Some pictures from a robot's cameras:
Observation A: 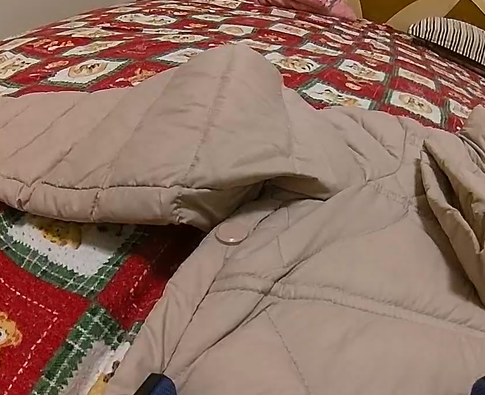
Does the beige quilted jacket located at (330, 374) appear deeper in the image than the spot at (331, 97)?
Nope

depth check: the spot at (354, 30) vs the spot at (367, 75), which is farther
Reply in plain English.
The spot at (354, 30), it's more distant.

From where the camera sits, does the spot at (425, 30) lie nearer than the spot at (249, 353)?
Nope

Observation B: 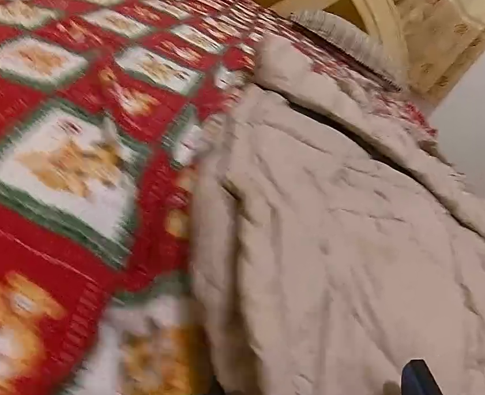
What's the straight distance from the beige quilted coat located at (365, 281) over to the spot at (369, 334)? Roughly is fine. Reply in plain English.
They're about 3 cm apart.

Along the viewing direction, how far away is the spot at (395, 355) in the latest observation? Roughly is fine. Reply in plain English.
Its depth is about 11 cm.

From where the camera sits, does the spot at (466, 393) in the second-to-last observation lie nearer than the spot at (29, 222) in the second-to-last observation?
Yep

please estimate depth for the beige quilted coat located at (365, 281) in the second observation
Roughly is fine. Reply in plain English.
The camera is 13 cm from the beige quilted coat located at (365, 281) in the second observation.

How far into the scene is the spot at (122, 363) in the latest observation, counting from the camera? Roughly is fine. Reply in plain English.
It's roughly 11 cm from the lens.

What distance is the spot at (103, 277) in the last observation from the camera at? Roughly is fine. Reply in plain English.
The depth is 13 cm.

